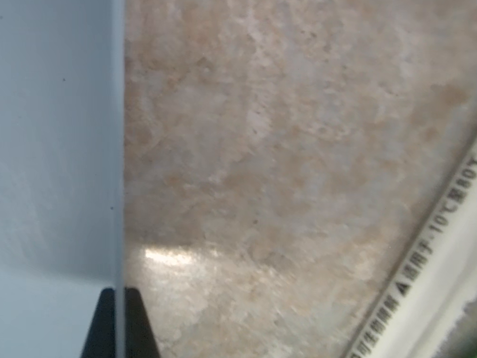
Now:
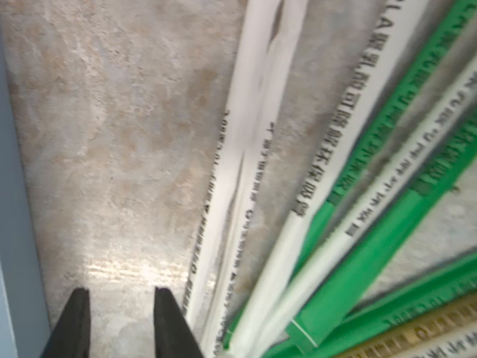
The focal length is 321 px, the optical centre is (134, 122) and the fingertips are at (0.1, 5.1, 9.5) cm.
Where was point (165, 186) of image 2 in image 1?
[335, 245]
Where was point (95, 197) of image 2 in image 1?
[223, 244]
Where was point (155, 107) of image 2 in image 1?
[352, 131]
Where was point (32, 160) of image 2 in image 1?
[133, 177]
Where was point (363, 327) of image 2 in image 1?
out of view
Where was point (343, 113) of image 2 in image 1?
out of view
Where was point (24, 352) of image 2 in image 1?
out of view
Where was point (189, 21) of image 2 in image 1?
[449, 6]
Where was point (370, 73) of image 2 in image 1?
out of view
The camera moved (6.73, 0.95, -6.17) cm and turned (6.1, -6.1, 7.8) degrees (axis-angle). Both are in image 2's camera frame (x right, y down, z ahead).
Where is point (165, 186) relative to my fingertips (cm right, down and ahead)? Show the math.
Match in image 1: (335, 245)
Lens distortion: small
Without the rotation = (335, 245) rotated by (-6.1, 6.1, -7.8) degrees = (417, 263)
Shift in x = 417 − 165 = 252 px
Pixels from centre = 417 − 134 = 283 px
Depth = (focal length × move right − pixels from centre × move ahead) ÷ shift = (321 × 6.73 − 283 × (-6.17)) ÷ 252 = (2160.33 − (-1746.11)) ÷ 252 = 3906.44 ÷ 252 = 15.5 cm
Right of the camera ≈ 1.5 cm
Down from the camera ≈ 2.9 cm
Offset = (right, down, depth) − fingertips = (1.5, 2.9, 15.5) − (0.1, 5.1, 9.5) = (1.4, -2.2, 6.0) cm
Between the fingers? no
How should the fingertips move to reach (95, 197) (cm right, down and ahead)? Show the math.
Match in image 1: (223, 244)
Lens distortion: small
Without the rotation = (223, 244) rotated by (-6.1, 6.1, -7.8) degrees = (286, 274)
Shift in x = 286 − 95 = 191 px
Pixels from centre = 286 − 134 = 152 px
Depth = (focal length × move right − pixels from centre × move ahead) ÷ shift = (321 × 6.73 − 152 × (-6.17)) ÷ 191 = (2160.33 − (-937.84)) ÷ 191 = 3098.17 ÷ 191 = 16.2 cm
Right of the camera ≈ -2.0 cm
Down from the camera ≈ 3.5 cm
Offset = (right, down, depth) − fingertips = (-2.0, 3.5, 16.2) − (0.1, 5.1, 9.5) = (-2.1, -1.6, 6.7) cm
Between the fingers? no
